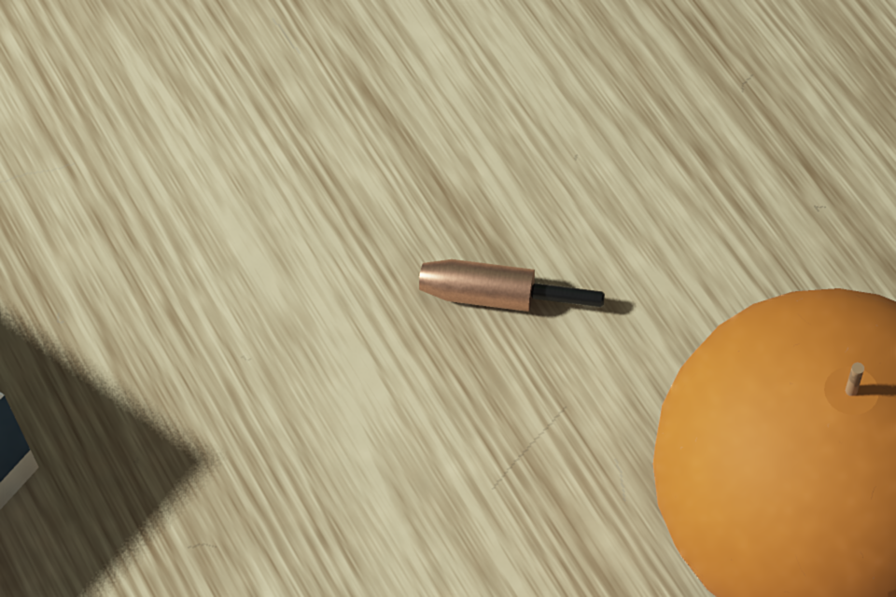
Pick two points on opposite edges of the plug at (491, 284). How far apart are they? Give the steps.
Actual size ≈ 4.5 cm
Opposite edges: (420, 276), (604, 299)
Apparent size = √((604 - 420)² + (299 - 276)²) = 185 px
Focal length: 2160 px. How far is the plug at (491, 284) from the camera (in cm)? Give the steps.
Depth = focal length × actual size / apparent size = 2160 × 4.5 / 185 = 52.5 cm
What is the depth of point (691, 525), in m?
0.457
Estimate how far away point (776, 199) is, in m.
0.548
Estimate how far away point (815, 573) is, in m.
0.442
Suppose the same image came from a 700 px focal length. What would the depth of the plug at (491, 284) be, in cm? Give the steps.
Depth = focal length × actual size / apparent size = 700 × 4.5 / 185 = 17.0 cm
